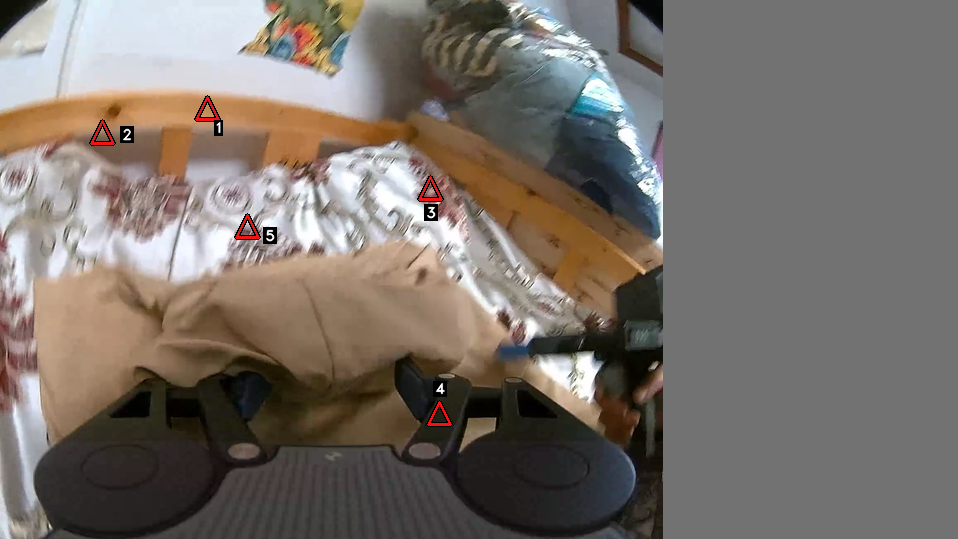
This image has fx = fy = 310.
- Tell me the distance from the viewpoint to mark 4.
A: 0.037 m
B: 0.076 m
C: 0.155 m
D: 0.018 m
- B
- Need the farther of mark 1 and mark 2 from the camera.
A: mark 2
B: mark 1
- B
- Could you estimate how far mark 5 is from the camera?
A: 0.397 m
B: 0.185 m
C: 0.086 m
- A
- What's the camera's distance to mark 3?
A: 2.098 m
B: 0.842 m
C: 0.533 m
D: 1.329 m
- C
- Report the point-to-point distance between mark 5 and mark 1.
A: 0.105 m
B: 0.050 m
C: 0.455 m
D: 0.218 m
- D
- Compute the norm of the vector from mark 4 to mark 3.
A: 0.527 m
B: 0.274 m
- A
